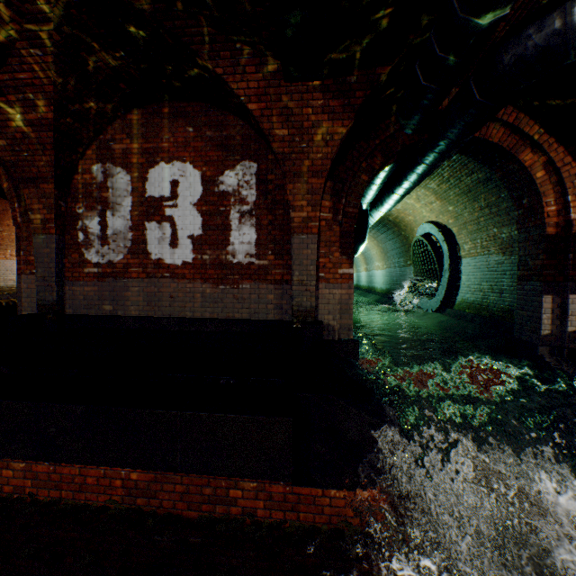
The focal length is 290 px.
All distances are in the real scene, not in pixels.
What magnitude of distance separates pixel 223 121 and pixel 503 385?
6.64m

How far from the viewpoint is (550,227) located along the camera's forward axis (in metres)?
4.91

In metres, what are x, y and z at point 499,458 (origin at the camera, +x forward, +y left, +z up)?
(3.17, -2.32, -1.88)

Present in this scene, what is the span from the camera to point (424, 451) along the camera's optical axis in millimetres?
2906

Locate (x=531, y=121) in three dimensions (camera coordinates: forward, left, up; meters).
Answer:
(4.72, -3.99, 2.72)

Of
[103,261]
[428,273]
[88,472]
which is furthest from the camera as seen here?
[428,273]

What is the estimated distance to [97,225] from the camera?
18.6ft

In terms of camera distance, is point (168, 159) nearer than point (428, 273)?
Yes

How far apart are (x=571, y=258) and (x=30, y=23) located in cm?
855

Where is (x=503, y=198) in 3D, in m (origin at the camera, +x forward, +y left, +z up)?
(6.71, -5.02, 2.09)

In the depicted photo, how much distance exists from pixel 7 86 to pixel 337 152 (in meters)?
5.26

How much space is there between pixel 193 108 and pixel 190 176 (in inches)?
49.8

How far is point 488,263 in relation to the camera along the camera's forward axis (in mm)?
7680

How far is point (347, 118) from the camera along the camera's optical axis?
4426 mm

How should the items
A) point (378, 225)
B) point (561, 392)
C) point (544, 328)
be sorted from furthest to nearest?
1. point (378, 225)
2. point (544, 328)
3. point (561, 392)

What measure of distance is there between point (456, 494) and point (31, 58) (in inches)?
301

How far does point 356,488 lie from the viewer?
9.80 feet

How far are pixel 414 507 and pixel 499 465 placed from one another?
101cm

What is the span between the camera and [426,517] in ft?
9.91

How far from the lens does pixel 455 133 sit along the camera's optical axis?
4.39 m

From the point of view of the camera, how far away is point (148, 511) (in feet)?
10.8

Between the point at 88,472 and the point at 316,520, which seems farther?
the point at 88,472

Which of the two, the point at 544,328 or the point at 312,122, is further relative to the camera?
the point at 544,328
